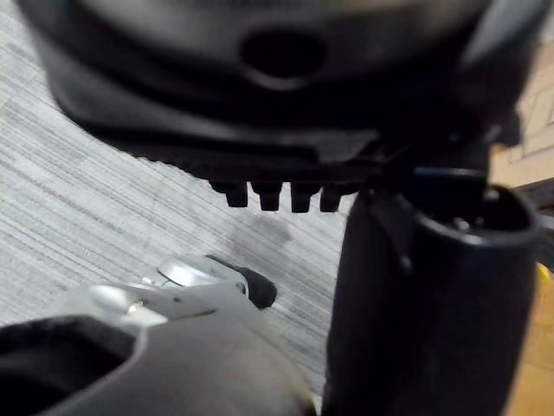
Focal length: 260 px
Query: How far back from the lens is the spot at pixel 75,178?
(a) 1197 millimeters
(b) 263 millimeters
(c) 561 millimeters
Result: (c) 561 millimeters
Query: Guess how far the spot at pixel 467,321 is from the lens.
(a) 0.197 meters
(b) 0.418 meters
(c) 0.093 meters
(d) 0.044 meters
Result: (d) 0.044 meters
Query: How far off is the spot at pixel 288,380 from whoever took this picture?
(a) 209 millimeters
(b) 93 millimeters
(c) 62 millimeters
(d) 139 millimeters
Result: (b) 93 millimeters
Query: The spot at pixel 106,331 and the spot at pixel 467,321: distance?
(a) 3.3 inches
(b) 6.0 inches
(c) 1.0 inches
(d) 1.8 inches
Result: (a) 3.3 inches
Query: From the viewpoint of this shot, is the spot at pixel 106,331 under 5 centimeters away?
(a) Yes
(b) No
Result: (b) No
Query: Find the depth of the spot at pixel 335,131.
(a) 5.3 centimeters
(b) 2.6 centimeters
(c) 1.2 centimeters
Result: (a) 5.3 centimeters
